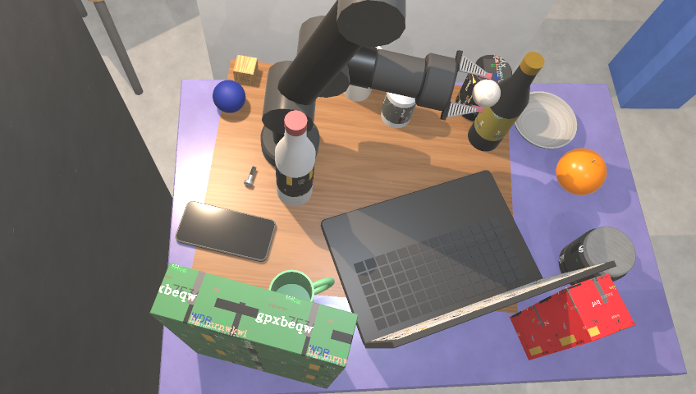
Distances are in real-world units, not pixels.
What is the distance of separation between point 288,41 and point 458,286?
816 millimetres

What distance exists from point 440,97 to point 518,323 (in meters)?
0.38

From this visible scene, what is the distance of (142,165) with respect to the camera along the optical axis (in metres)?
1.22

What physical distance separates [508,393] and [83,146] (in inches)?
50.67

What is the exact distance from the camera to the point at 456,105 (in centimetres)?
78.9

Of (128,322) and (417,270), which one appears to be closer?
(417,270)

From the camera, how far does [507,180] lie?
99.1cm

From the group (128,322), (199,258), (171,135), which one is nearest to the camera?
(199,258)

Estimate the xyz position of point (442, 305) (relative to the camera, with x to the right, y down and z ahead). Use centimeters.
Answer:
(15.0, 17.2, 87.9)

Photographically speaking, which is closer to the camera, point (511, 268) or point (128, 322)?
point (511, 268)

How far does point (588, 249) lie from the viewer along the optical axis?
84.9 cm

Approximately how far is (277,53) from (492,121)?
0.72 meters

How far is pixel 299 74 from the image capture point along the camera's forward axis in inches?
29.37

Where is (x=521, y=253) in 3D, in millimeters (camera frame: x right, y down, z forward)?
(290, 94, 926)

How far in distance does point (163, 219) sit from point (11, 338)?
798mm

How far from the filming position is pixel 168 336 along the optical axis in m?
0.83

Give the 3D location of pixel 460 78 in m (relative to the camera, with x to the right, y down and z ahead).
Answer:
(0.323, -0.342, 1.602)

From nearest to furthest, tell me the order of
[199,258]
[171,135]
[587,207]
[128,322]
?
[199,258] → [587,207] → [128,322] → [171,135]

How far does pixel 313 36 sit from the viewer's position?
70.1 centimetres

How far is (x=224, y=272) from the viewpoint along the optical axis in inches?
34.55

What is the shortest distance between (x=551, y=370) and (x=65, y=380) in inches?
28.45

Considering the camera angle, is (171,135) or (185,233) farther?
(171,135)

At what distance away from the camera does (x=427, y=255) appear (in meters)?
0.91
